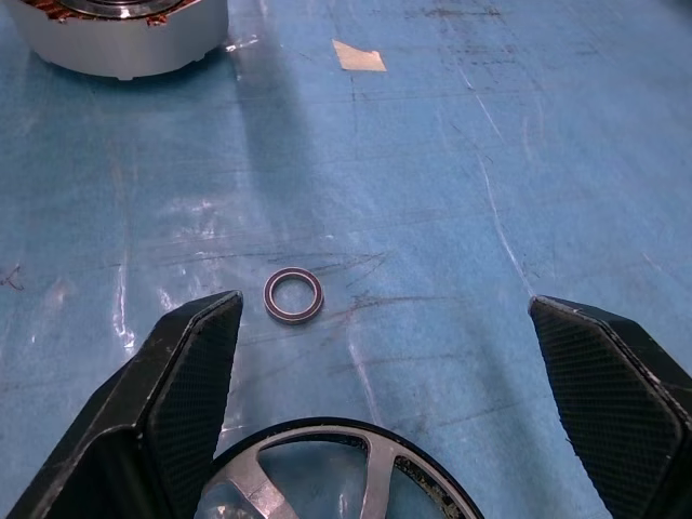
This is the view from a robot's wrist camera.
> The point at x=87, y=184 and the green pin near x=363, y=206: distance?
can't see any green pin
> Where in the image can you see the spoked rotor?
x=377, y=476
